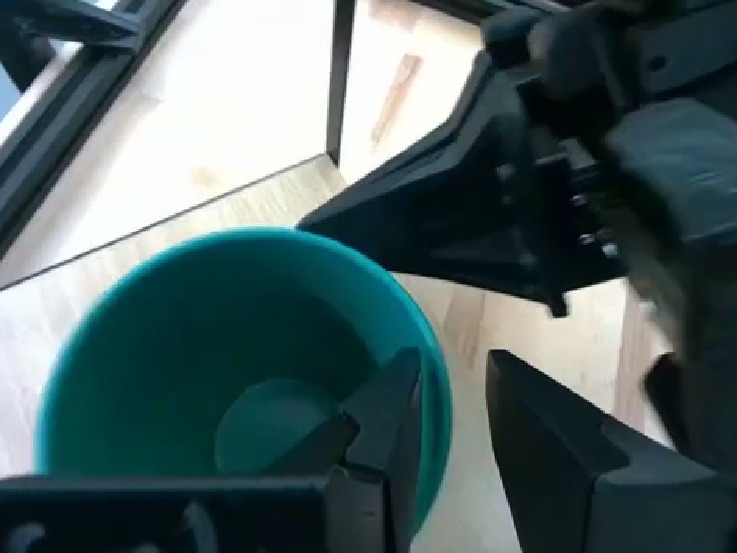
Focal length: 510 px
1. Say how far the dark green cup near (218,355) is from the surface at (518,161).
Best guess: 3.6 inches.
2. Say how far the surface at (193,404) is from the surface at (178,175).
Best guess: 7.1 inches.
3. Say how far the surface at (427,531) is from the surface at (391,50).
Best guess: 11.4 inches.
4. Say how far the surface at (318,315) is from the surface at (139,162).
Best guess: 7.9 inches.
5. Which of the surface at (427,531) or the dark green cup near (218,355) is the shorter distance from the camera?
The dark green cup near (218,355) sits closer.
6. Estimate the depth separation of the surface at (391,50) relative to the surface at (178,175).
It's 2.1 inches farther away.
